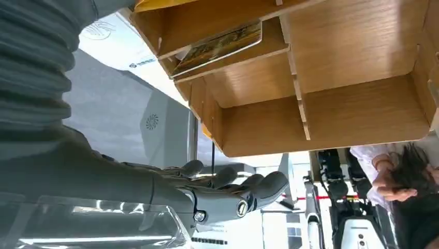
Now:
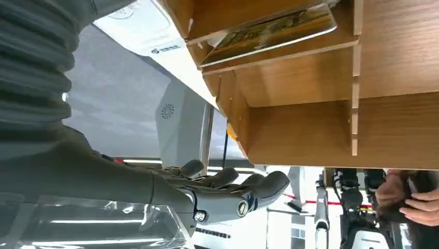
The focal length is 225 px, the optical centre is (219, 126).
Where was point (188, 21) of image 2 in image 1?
[157, 40]
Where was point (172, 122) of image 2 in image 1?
[157, 132]
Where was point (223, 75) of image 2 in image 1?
[193, 83]
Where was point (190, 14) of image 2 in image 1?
[159, 34]
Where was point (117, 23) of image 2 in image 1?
[96, 43]
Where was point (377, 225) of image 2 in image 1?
[363, 213]
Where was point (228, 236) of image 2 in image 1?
[224, 242]
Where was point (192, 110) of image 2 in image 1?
[176, 118]
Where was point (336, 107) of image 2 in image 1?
[292, 101]
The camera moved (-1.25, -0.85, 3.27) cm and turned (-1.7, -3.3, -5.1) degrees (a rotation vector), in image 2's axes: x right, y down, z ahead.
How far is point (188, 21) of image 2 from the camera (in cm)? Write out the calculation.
Match in image 1: (157, 40)
Lens distortion: small
Without the rotation = (157, 40) rotated by (1.7, 3.3, 5.1) degrees = (178, 29)
Disparity in x = 178 - 188 = -10 px
Pixels from centre = 178 - 219 = -41 px
Depth = (focal length · move right - pixels from centre · move ahead) / disparity = (225 · (-1.25) - (-41) · 3.27) / (-10) = (-281.25 - (-134.07)) / (-10) = -147.18 / (-10) = 14.7 cm
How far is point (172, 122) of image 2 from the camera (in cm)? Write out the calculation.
Match in image 1: (157, 132)
Lens distortion: small
Without the rotation = (157, 132) rotated by (1.7, 3.3, 5.1) degrees = (171, 120)
Disparity in y = 120 - 122 = -2 px, too small to triangulate
Estimated depth ≈ 118.6 cm
